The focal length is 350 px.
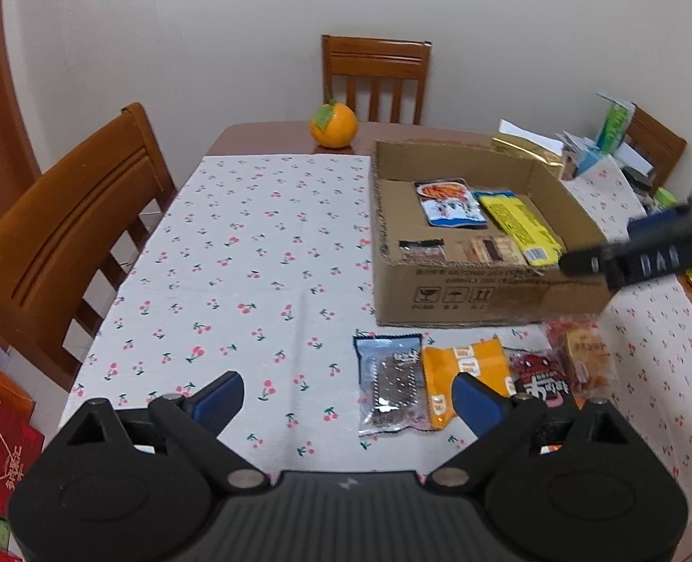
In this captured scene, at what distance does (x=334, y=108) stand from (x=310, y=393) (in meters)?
0.452

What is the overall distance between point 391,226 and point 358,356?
162 mm

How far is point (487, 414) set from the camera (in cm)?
10.3

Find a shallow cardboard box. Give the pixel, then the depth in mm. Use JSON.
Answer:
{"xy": [469, 298], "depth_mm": 277}

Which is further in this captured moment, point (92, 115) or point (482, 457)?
point (92, 115)

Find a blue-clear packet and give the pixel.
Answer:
[390,381]

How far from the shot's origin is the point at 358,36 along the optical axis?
102.3 cm

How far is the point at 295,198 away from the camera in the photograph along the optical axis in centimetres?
44.4

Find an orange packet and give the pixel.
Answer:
(464, 367)

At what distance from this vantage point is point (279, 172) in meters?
0.495

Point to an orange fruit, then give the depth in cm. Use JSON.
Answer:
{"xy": [333, 125], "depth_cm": 52.1}

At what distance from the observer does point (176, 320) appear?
301 millimetres

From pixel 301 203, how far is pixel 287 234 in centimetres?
6.6

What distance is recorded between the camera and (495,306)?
28.5 cm

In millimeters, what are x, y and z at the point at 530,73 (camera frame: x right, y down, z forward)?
(728, -832, 1060)

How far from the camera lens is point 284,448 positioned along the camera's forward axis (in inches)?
8.86

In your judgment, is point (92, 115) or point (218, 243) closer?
point (218, 243)

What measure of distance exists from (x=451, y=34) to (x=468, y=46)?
3.03 inches

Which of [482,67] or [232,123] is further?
[232,123]

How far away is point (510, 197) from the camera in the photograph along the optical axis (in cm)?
42.4

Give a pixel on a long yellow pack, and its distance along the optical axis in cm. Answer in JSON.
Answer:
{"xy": [520, 225], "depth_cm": 37.2}

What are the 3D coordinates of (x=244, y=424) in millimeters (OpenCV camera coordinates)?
(-76, 106, 236)

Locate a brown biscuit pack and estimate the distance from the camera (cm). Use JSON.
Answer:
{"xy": [490, 250], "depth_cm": 32.9}
